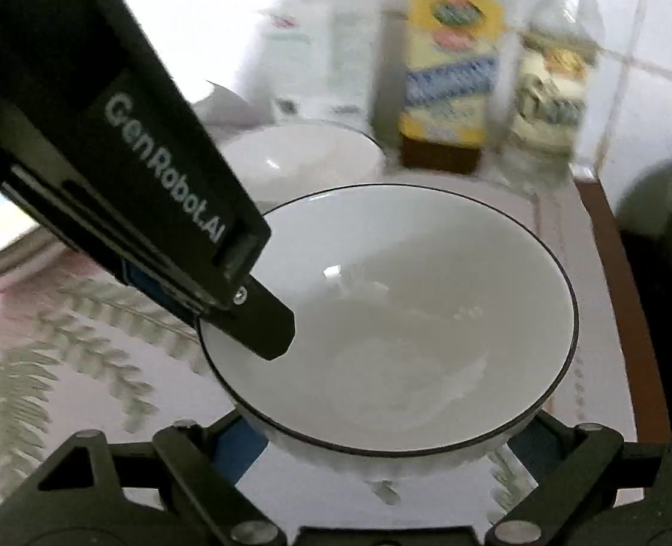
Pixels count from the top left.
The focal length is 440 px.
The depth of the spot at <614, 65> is 0.317 m.
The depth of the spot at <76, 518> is 0.053 m.
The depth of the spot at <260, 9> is 0.386 m.
